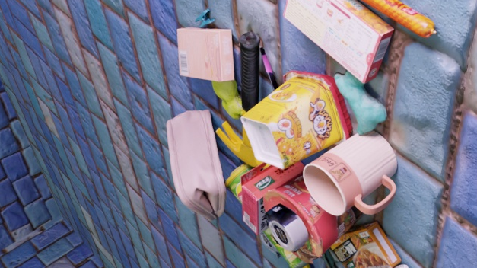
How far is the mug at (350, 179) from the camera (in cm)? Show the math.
Edge pixels: (303, 171), (396, 171)
Actual size ≈ 12.9 cm
Size in the image = 396 - 303 = 93 px
Focal length ≈ 700 px
Distance from the camera = focal length · actual size / size in the image = 700 · 12.9 / 93 = 97.1 cm
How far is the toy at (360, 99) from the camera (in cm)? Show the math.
Edge pixels: (348, 72), (373, 130)
Actual size ≈ 8.4 cm
Size in the image = √((373 - 348)² + (130 - 72)²) = 63 px
Distance from the camera = focal length · actual size / size in the image = 700 · 8.4 / 63 = 93.3 cm
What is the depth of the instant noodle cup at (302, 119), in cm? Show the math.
Edge pixels: (248, 138), (341, 94)
Actual size ≈ 14.8 cm
Size in the image = √((341 - 248)² + (138 - 94)²) = 103 px
Distance from the camera = focal length · actual size / size in the image = 700 · 14.8 / 103 = 100.6 cm
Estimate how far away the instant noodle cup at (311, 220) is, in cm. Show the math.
Edge pixels: (264, 194), (335, 242)
Actual size ≈ 13.7 cm
Size in the image = √((335 - 264)² + (242 - 194)²) = 86 px
Distance from the camera = focal length · actual size / size in the image = 700 · 13.7 / 86 = 111.5 cm
